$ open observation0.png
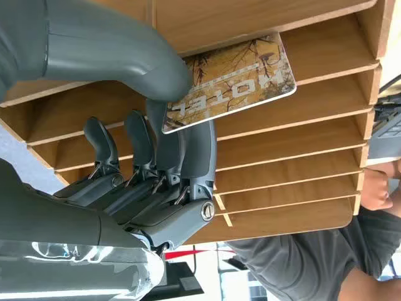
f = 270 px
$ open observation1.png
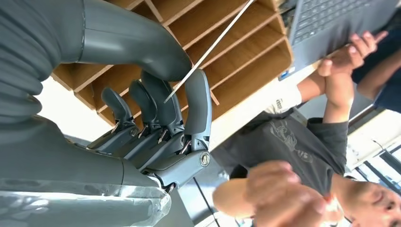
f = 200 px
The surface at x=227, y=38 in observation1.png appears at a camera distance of 22 cm.
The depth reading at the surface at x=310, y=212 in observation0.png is 23 cm.
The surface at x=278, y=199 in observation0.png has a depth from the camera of 22 cm.
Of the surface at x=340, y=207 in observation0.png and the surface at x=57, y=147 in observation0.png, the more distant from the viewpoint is the surface at x=340, y=207 in observation0.png.
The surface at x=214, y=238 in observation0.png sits 24 cm from the camera.
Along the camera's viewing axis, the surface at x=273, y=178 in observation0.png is 20 cm out.
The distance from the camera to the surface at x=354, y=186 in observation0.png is 21 cm.
